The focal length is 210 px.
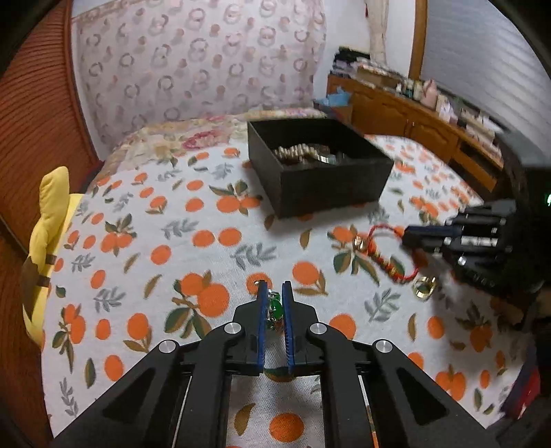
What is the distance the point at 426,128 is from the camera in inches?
40.25

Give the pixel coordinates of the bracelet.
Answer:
[382,255]

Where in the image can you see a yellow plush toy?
[48, 220]

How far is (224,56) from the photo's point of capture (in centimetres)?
133.1

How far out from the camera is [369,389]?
5.7 centimetres

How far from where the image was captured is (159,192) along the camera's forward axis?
0.227 meters

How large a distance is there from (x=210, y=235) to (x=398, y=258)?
0.178 meters

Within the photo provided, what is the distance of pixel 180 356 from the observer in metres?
0.065

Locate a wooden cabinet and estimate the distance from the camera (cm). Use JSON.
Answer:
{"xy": [413, 120], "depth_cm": 110.0}

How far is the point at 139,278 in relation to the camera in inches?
5.99

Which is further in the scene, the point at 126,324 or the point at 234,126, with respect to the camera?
the point at 234,126

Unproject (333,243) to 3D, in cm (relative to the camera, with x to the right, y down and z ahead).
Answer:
(5.2, 0.8, 18.5)

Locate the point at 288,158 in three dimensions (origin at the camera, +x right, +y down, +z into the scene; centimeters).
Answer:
(1.3, -7.9, 21.0)

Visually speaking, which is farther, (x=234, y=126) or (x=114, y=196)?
(x=234, y=126)

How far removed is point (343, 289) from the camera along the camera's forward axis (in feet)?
0.510

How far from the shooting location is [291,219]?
203mm

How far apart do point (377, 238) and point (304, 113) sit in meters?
1.338

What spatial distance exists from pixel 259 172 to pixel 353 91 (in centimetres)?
194.2

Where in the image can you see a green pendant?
[275, 306]

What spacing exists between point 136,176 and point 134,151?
836 mm

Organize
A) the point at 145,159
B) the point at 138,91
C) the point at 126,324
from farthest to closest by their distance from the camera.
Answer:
the point at 138,91, the point at 145,159, the point at 126,324

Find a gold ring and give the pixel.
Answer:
[424, 287]
